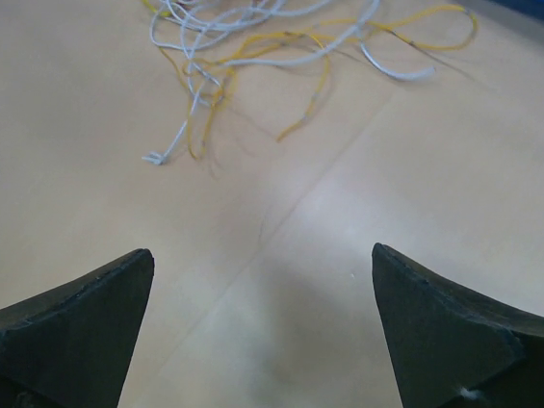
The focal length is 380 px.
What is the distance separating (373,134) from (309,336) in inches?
4.33

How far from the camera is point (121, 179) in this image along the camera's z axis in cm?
25.4

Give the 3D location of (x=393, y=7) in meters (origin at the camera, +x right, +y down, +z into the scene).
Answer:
(0.072, -0.116, 0.223)

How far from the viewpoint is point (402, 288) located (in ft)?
0.370

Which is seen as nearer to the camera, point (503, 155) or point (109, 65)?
point (503, 155)

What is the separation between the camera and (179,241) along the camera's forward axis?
22.5 cm

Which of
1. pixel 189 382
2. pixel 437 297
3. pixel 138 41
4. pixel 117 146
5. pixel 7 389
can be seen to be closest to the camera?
pixel 7 389

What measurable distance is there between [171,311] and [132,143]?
0.118 metres

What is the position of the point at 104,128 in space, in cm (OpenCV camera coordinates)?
(-12.0, -5.4, 27.3)

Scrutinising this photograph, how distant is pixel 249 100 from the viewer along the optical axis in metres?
0.238

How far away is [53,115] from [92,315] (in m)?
0.251

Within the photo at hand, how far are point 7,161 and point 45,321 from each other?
27.8cm

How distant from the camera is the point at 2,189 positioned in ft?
0.955

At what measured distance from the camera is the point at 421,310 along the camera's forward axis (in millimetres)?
99

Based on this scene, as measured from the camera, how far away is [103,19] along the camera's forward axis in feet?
1.020

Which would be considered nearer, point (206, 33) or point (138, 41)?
point (206, 33)

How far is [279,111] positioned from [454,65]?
98mm

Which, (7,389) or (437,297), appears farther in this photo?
(437,297)

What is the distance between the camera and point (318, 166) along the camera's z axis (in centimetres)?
20.9

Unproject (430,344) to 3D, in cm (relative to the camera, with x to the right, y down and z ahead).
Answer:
(3.9, 3.5, 9.3)

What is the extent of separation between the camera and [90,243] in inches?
9.72

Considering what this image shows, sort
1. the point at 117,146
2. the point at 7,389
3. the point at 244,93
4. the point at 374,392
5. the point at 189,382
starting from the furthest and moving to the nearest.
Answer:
the point at 117,146, the point at 244,93, the point at 189,382, the point at 374,392, the point at 7,389

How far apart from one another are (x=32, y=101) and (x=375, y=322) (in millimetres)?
311
